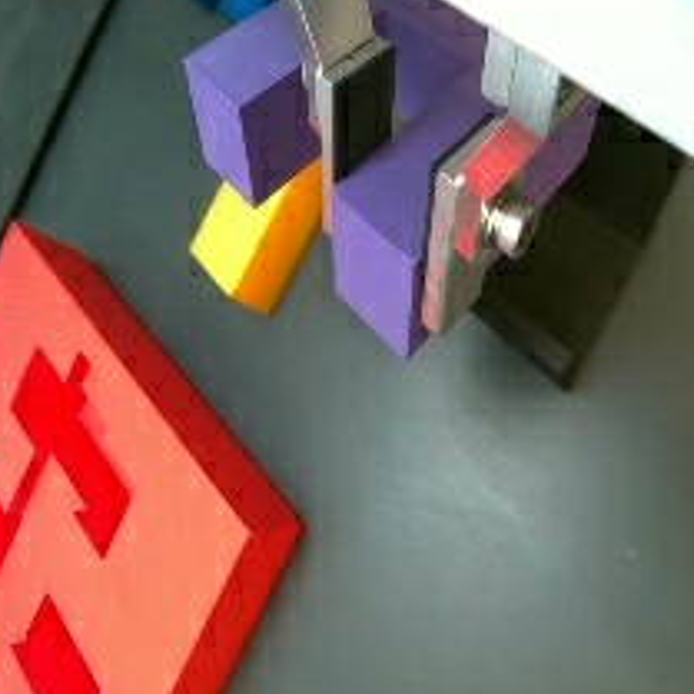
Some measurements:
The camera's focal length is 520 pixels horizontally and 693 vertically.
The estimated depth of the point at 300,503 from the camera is 282 mm.
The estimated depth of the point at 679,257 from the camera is 222 mm.
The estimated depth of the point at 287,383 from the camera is 296 mm.
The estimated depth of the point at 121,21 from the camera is 401 mm.
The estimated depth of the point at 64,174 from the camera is 403 mm.
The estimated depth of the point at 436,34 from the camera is 192 mm.
